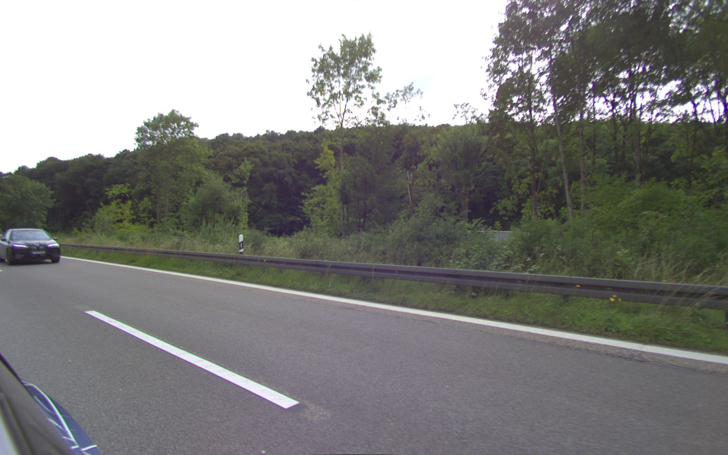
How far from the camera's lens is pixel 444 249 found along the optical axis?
10.2m

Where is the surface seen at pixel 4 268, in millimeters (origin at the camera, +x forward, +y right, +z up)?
(16916, -15823, -1850)

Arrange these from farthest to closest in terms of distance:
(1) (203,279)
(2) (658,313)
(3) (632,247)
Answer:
(1) (203,279) → (3) (632,247) → (2) (658,313)

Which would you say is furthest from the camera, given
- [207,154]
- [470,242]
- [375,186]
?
[207,154]

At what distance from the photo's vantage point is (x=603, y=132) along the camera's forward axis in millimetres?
20261

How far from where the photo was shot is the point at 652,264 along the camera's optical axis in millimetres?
7298

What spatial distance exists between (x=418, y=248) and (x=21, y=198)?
288ft

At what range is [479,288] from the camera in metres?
7.41

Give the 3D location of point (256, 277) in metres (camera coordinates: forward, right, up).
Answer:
(11.36, -3.07, -1.50)

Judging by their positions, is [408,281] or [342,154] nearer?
[408,281]

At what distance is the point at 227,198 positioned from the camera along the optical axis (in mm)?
40810

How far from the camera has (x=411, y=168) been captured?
86.4 ft

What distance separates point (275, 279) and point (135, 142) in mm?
52564

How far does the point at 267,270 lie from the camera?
39.8 ft

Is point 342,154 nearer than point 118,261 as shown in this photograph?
No

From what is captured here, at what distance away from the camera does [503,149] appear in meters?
38.7

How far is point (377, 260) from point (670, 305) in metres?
6.02

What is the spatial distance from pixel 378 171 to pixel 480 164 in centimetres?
739

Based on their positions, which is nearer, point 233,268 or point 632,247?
point 632,247

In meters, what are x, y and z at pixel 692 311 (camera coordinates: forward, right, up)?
(5.03, 4.45, -1.10)

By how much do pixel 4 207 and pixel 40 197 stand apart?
5.92 metres

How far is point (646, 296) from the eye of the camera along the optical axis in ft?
17.7

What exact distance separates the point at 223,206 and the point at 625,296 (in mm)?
42983
